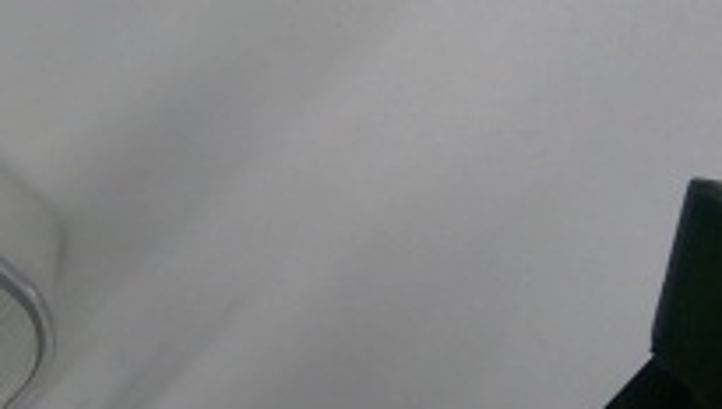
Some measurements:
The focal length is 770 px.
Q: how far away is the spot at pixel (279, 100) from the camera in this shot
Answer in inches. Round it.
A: 7 inches
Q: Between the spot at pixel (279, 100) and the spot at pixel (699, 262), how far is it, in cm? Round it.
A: 11 centimetres
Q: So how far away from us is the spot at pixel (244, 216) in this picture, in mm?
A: 181 millimetres
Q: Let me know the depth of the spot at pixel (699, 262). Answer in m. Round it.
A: 0.09 metres
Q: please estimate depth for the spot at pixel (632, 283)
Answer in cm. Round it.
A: 22 centimetres
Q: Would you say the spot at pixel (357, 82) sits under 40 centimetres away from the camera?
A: yep
